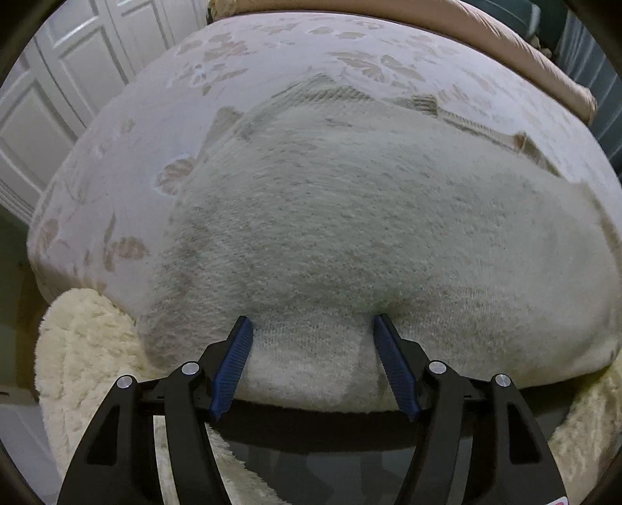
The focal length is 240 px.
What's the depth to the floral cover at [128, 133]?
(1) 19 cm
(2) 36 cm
(1) 19 cm

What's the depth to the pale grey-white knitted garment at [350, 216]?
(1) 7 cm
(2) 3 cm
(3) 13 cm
(3) 13 cm

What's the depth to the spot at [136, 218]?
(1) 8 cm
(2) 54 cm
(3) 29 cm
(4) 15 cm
(4) 15 cm

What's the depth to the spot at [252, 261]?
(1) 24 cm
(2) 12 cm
(2) 12 cm

